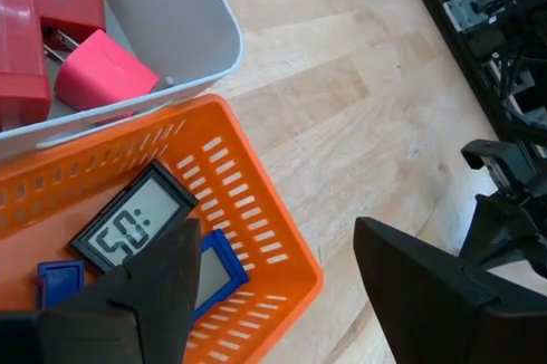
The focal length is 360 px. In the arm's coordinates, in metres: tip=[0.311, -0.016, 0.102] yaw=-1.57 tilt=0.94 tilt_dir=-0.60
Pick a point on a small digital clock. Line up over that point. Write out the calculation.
Small digital clock: at (131, 228)
Spot straight below the gripper: (134, 265)
Offset right in the image ≈ -0.008 m
Offset up in the image ≈ 0.017 m
Image right, in the arm's axes = (cos(yaw), sin(yaw)) = (cos(-1.57), sin(-1.57)) = (0.001, -1.000)
Image up, in the arm's axes = (-sin(yaw), cos(yaw)) = (1.000, 0.001)
Move = offset right × image right + offset up × image up = -0.008 × (0.001, -1.000) + 0.017 × (1.000, 0.001) = (0.017, 0.008) m
New position = tip + move = (0.311, -0.016) + (0.017, 0.008) = (0.328, -0.008) m
Length of the move = √(0.017² + 0.008²) = 0.019 m
Lined up already (within 0.02 m)? 0.019 < 0.02, so yes
